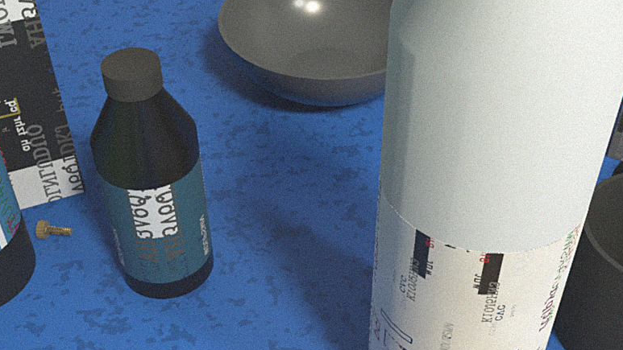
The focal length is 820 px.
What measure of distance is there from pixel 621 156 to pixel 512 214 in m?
0.321

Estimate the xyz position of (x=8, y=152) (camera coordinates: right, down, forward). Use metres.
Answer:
(-0.193, -0.014, 0.526)

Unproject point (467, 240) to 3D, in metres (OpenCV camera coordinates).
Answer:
(0.060, 0.025, 0.314)

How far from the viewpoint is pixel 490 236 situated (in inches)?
12.22

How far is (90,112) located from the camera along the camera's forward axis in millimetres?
638

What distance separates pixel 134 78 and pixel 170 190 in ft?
0.221

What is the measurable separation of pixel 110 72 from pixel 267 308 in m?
0.171

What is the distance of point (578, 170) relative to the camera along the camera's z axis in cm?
29.7

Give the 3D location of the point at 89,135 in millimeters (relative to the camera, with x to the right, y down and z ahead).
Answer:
(-166, -29, 617)

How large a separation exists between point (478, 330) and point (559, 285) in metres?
0.040

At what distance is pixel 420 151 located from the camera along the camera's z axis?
0.301 m

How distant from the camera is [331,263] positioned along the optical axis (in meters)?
0.520

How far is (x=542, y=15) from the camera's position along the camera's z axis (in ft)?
0.848

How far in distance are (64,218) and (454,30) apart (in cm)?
36.2

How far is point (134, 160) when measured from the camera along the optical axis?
0.427m

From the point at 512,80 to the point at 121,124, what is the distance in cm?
22.7

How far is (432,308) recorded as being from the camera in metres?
0.348

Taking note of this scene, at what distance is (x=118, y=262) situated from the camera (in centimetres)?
52.2
